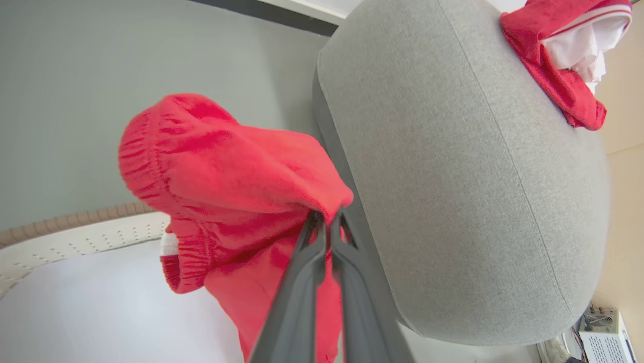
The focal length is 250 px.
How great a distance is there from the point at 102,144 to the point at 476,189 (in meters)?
0.493

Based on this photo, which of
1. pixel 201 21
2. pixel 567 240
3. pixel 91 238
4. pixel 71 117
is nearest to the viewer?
pixel 91 238

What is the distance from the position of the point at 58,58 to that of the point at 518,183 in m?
0.632

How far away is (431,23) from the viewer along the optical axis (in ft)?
1.012

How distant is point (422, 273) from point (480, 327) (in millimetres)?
96

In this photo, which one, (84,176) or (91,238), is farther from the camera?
(84,176)

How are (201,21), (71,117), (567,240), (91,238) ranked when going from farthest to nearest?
(201,21) > (71,117) > (567,240) > (91,238)

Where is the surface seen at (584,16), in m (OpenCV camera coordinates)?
(0.334, -0.222, 0.286)

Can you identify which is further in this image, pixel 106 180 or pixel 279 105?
pixel 279 105

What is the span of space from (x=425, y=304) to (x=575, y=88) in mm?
381

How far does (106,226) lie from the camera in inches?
8.09

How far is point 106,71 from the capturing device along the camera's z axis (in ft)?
1.167

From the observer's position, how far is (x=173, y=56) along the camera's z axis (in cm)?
42.4

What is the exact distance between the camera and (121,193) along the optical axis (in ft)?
1.057

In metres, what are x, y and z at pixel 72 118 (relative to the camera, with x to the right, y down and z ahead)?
(-0.338, -0.099, 0.315)

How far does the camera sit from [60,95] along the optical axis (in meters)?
0.314

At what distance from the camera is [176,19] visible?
44.8 centimetres

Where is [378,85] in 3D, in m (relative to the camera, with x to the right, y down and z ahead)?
(0.083, -0.155, 0.359)

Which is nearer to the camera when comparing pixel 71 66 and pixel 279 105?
pixel 71 66

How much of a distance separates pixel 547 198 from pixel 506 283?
0.112 meters

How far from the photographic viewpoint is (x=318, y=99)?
1.560ft

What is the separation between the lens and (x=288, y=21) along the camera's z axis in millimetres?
603

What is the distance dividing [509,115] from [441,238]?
17.3 centimetres
